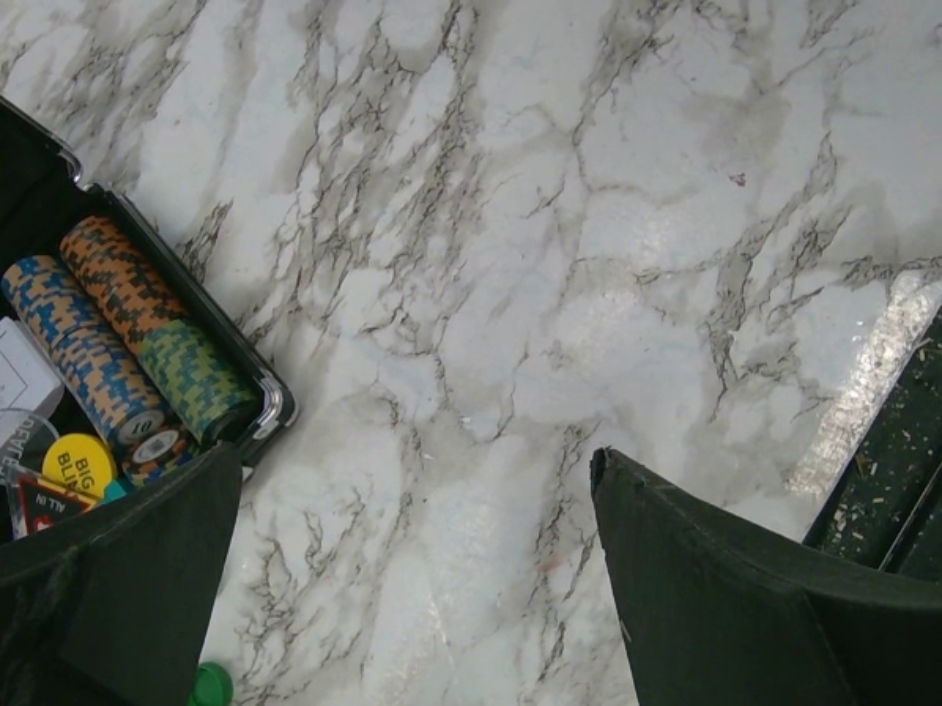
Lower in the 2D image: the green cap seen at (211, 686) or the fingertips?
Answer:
In the 2D image, the green cap seen at (211, 686) appears lower than the fingertips.
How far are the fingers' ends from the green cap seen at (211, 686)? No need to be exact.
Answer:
0.26 meters from the fingertips.
